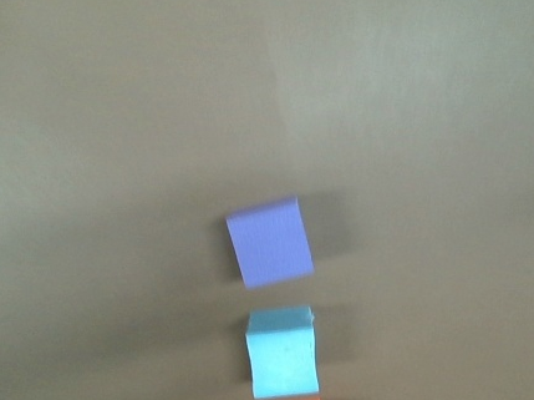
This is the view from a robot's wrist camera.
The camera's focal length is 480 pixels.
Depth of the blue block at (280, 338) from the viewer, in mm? Approx. 428mm
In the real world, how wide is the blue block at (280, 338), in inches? Approx. 2.3in
